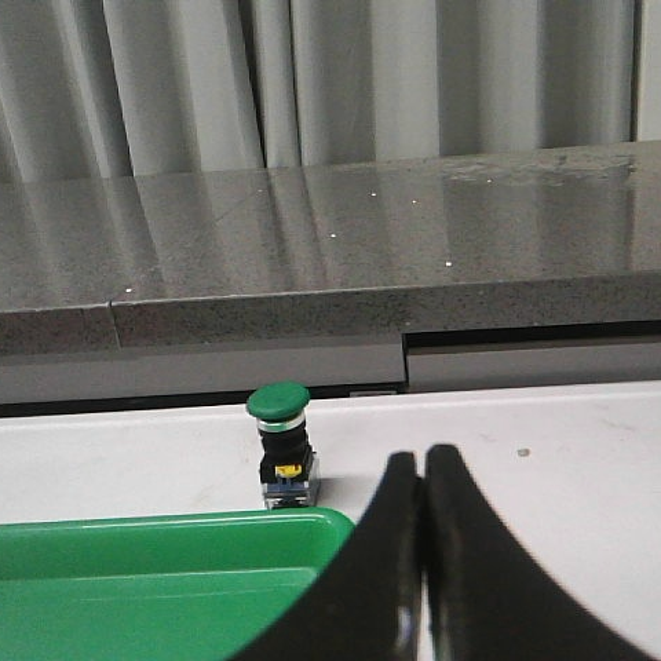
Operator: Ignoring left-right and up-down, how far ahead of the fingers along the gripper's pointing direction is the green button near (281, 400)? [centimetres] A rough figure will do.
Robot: about 27 centimetres
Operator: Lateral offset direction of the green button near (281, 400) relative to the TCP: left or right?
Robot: left
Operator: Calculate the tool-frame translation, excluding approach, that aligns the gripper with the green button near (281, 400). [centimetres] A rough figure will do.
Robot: left 9 centimetres and down 12 centimetres
